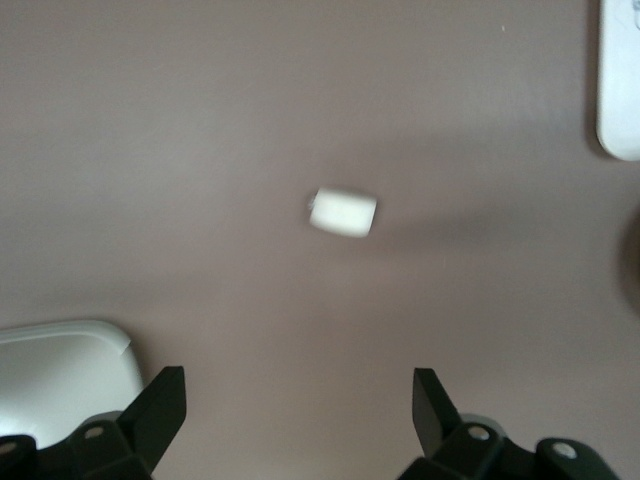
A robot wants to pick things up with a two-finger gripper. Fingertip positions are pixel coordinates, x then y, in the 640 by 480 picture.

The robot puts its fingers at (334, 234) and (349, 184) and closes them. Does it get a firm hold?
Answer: Yes

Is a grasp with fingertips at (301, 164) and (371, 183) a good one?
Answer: No

